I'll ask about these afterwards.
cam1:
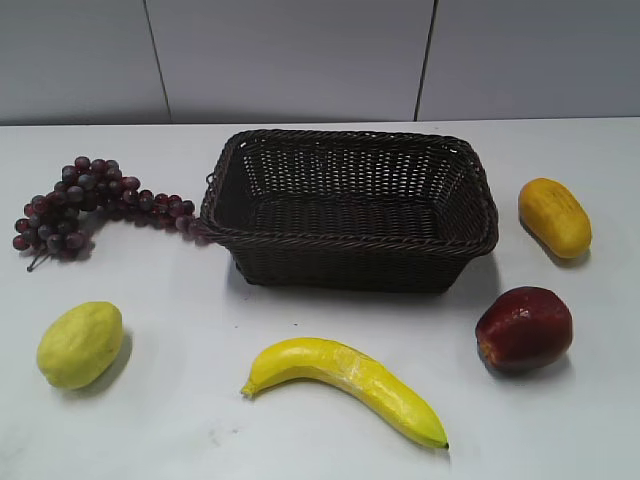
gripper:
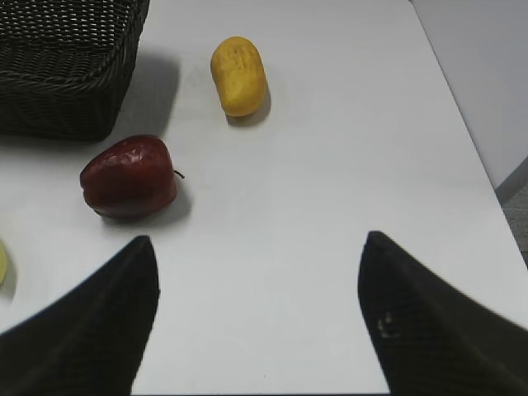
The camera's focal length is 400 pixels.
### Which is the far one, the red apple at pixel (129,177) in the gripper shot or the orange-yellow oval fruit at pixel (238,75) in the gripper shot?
The orange-yellow oval fruit

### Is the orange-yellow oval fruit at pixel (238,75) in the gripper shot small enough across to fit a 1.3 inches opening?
No

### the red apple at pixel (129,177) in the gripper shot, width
3.2 inches

